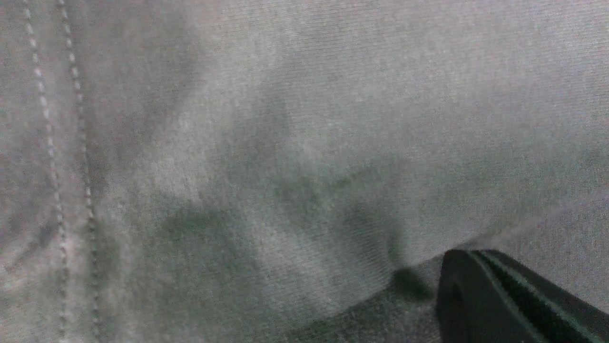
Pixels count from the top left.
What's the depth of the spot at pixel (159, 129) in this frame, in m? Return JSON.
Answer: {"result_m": 0.101}
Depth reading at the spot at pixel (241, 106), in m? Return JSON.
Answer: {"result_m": 0.101}
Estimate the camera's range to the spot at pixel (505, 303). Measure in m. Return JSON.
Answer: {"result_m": 0.091}
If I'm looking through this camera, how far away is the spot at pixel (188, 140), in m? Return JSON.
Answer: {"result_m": 0.102}
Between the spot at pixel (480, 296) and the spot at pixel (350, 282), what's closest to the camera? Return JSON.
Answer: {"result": "spot at pixel (480, 296)"}
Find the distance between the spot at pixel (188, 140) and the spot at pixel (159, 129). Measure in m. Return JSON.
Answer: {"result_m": 0.007}
